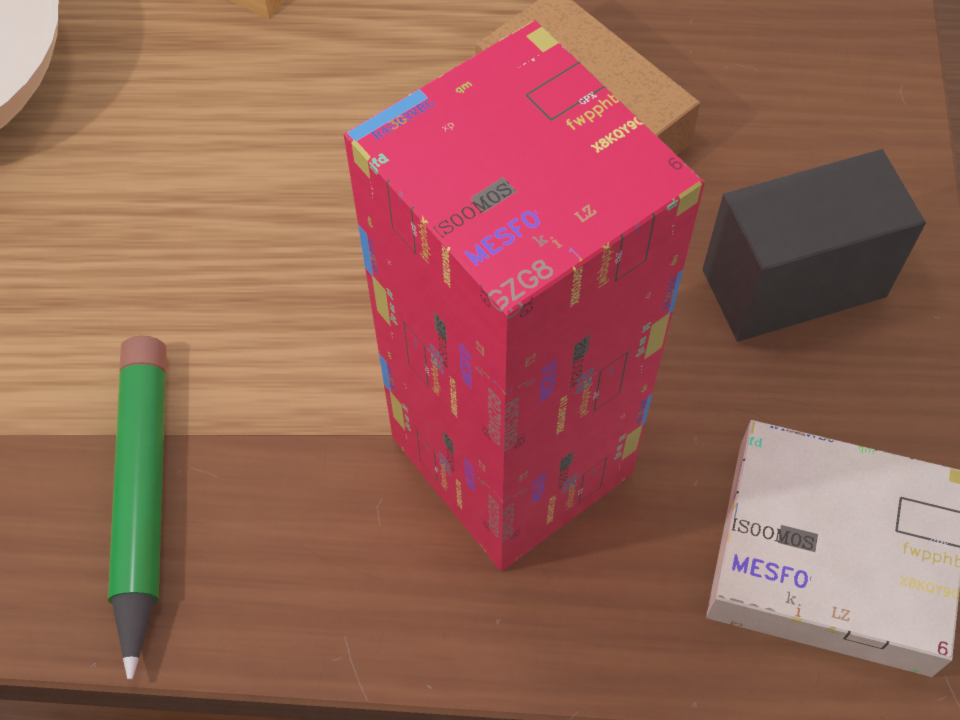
Q1. Tell me how far into the scene the box at pixel (841,549) sits, measured from the camera. Use a full sentence.
A1. Relative to the camera, the box at pixel (841,549) sits at a depth of 47.4 cm.

Q2. please estimate depth for the spot at pixel (545,664)
Use a full sentence.
A2. From where the picture was taken, the spot at pixel (545,664) is about 48.0 cm away.

Q3. Between the marker at pixel (137,492) and the spot at pixel (442,216), which is nearer the lens? Use a full sentence.
A3. In the depth comparison of the spot at pixel (442,216) and the marker at pixel (137,492), the closer one is the spot at pixel (442,216).

Q4. I want to know how far the marker at pixel (137,492) is from the spot at pixel (442,216). Use a full sentence.
A4. The Euclidean distance from the marker at pixel (137,492) to the spot at pixel (442,216) measures 21.9 cm.

Q5. Give me the range from the camera to the spot at pixel (874,193). Use a full sentence.
A5. The depth of the spot at pixel (874,193) is 50.8 cm.

Q6. depth of the spot at pixel (270,17)
Use a full sentence.
A6. Seen from the camera, the spot at pixel (270,17) lies at a depth of 62.9 cm.

Q7. Checking: how far is the spot at pixel (949,455) from my camera right now? Use a full sentence.
A7. Along the camera's viewing axis, the spot at pixel (949,455) is 51.9 cm out.

